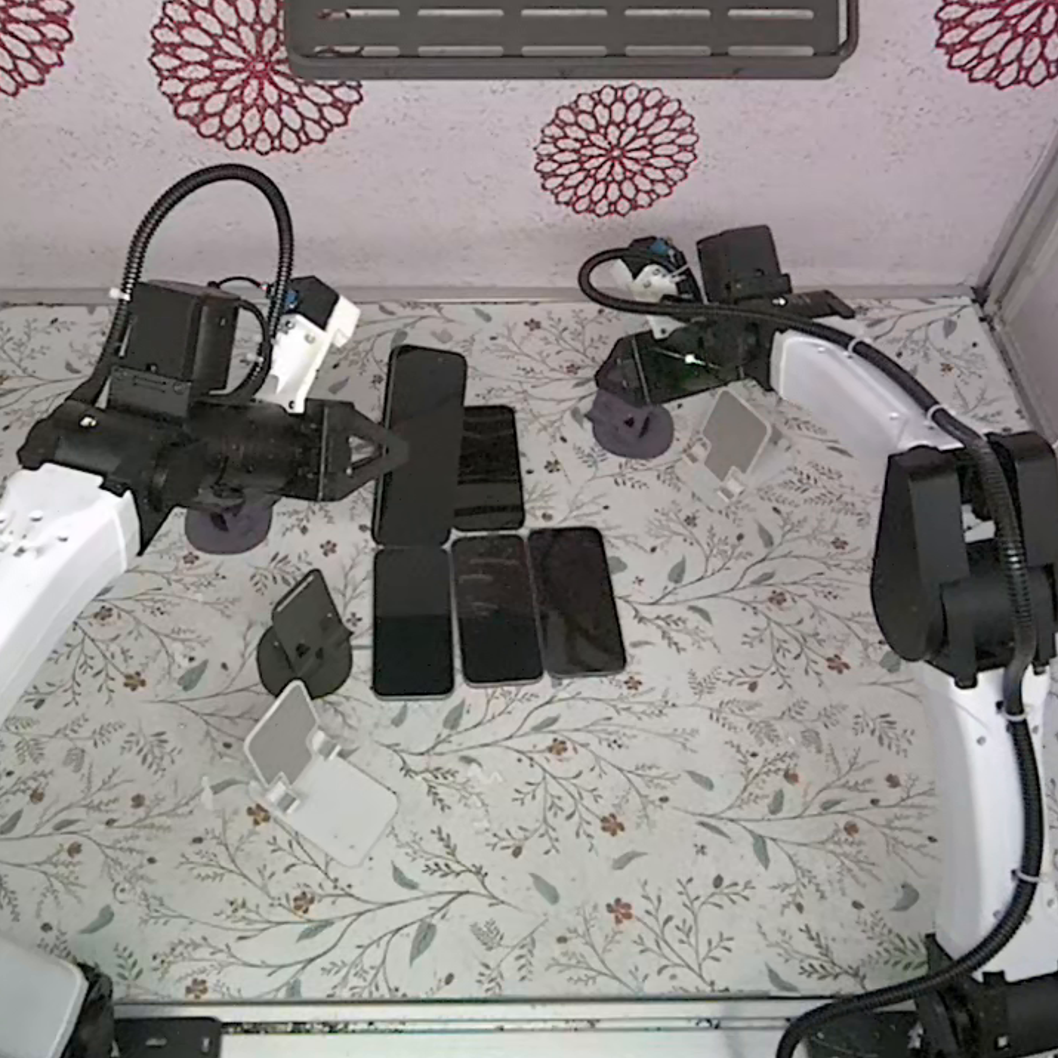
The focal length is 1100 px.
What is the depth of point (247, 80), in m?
1.076
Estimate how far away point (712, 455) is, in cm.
107.2
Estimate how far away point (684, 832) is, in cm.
86.3
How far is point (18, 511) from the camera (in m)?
0.544
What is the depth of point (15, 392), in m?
1.162
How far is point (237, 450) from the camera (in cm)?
68.4
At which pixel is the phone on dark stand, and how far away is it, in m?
(412, 580), 0.997 m
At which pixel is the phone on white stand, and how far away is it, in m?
(480, 441), 1.103 m
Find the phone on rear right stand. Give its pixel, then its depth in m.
(490, 574), 1.007 m
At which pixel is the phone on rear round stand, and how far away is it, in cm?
(573, 573), 101.4 cm
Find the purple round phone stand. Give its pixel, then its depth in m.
(225, 530), 1.009 m
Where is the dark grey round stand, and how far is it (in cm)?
(310, 642), 91.2 cm
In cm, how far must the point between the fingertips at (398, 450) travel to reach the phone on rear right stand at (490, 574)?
25.5
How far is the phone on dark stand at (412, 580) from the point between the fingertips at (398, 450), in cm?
23.6
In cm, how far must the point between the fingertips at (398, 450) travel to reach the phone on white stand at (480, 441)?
31.4
